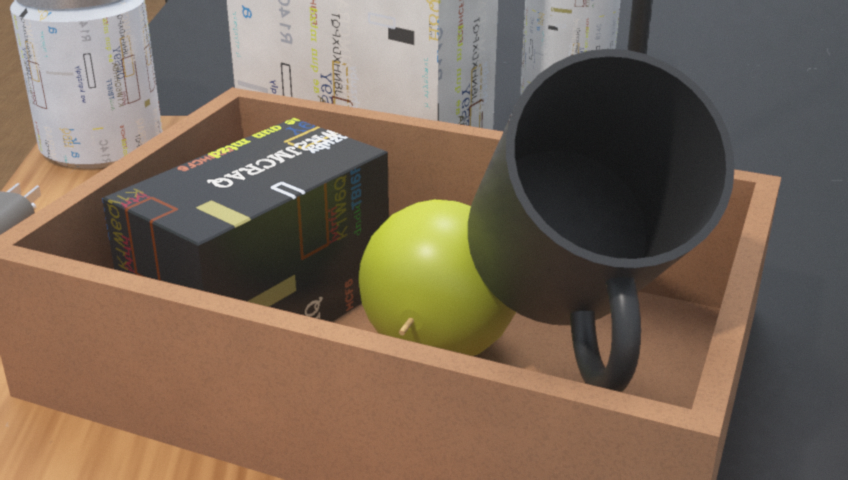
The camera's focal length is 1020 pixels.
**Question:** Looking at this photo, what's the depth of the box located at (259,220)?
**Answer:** 0.437 m.

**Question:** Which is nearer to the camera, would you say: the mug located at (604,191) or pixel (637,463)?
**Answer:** Pixel (637,463).

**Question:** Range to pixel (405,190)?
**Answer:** 0.554 m.

